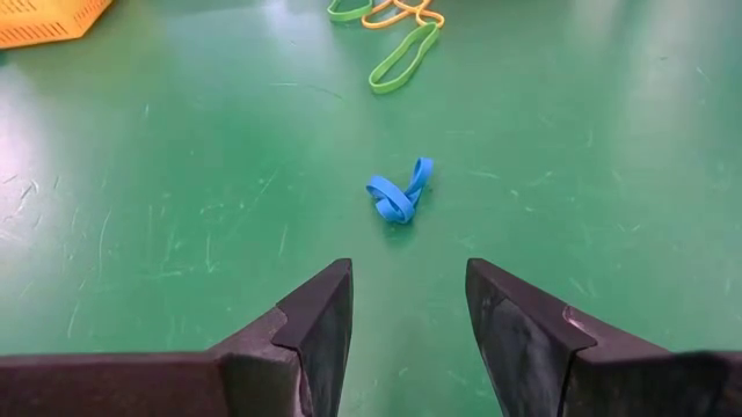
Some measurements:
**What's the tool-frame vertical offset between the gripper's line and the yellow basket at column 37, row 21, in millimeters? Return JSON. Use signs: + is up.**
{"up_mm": 103}

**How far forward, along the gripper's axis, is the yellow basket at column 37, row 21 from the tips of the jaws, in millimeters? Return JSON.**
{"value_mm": 280}

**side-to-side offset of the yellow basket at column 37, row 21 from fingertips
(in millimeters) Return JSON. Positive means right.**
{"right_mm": -318}

